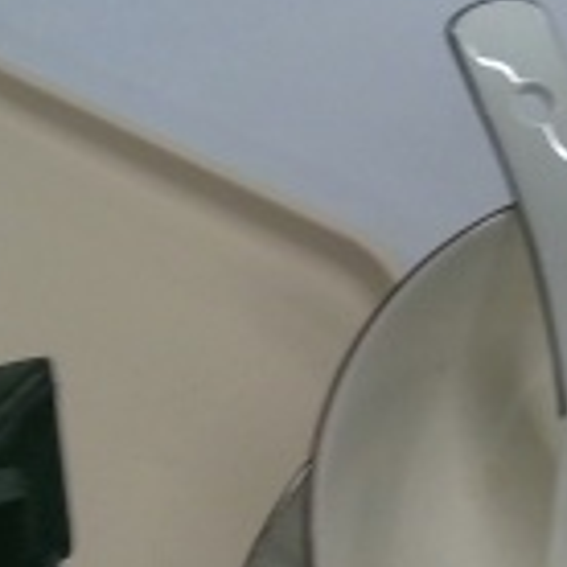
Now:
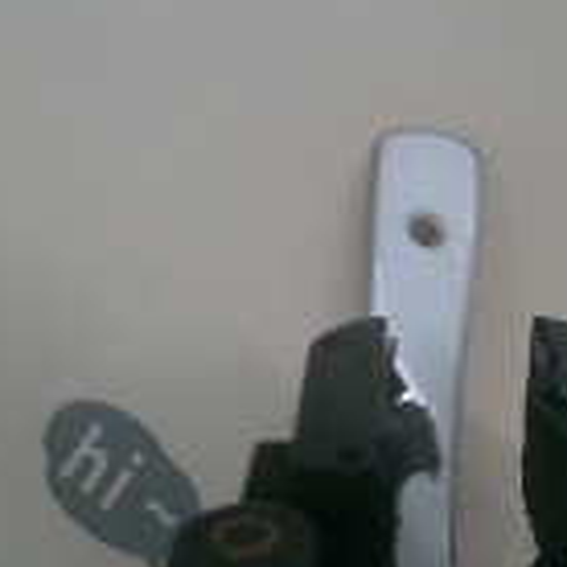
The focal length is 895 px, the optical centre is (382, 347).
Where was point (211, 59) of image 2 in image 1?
out of view
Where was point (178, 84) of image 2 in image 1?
out of view
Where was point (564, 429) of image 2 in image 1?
on the gripper
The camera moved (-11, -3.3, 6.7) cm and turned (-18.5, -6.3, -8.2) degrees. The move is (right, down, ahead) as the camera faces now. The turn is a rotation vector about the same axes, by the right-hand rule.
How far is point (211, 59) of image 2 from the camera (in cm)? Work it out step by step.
Match in image 1: out of view, so can't triangulate
Depth ≈ 15.8 cm
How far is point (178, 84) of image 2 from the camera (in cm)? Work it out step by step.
Match in image 1: out of view, so can't triangulate
Depth ≈ 15.8 cm
